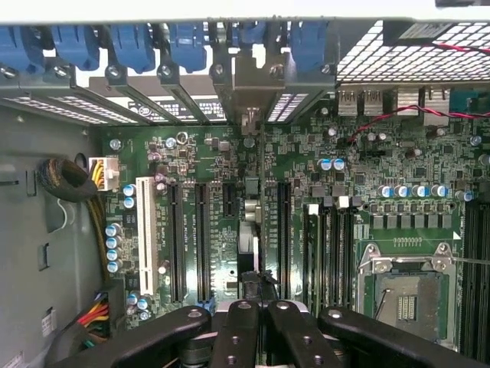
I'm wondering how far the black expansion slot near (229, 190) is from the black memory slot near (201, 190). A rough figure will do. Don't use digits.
twenty-one millimetres
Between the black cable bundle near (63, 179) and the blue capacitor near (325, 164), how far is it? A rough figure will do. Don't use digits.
one hundred sixty-nine millimetres
